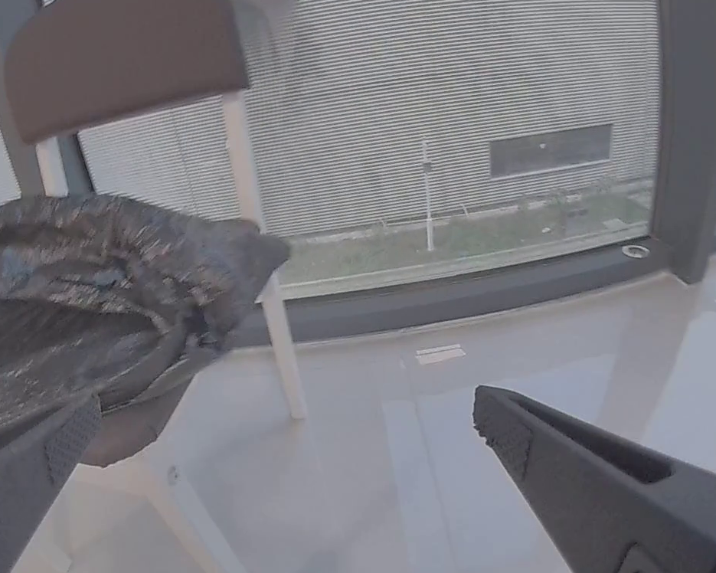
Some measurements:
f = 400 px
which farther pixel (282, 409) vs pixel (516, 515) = pixel (282, 409)
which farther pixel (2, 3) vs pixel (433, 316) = pixel (433, 316)
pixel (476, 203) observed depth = 893 millimeters
